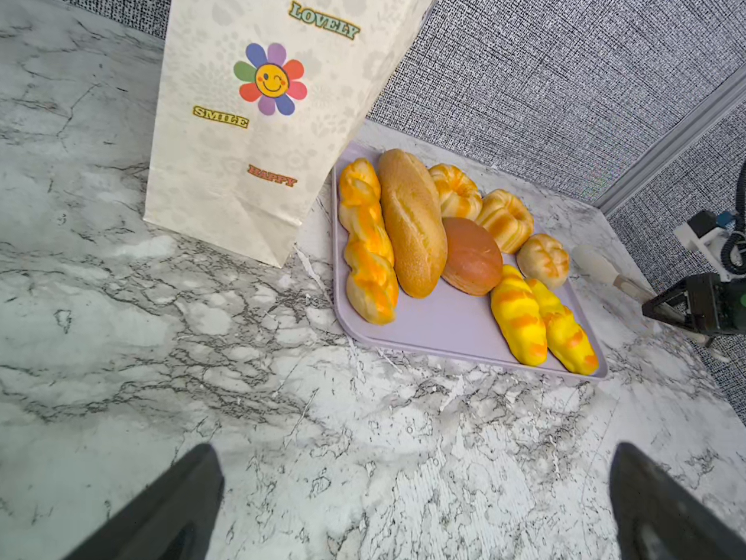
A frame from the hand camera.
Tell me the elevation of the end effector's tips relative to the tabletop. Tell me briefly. I'd estimate 19.5 centimeters.
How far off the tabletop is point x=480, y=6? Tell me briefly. Its height is 18.9 centimeters.
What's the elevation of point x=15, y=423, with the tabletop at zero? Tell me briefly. Its height is 0.0 centimeters.
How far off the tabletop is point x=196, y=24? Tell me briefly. It's 16.3 centimeters up.
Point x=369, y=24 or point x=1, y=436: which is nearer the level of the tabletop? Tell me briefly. It's point x=1, y=436.
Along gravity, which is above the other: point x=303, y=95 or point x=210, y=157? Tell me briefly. It's point x=303, y=95.
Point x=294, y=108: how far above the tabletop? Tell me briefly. It's 14.4 centimeters up.
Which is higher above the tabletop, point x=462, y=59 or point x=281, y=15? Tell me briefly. It's point x=281, y=15.
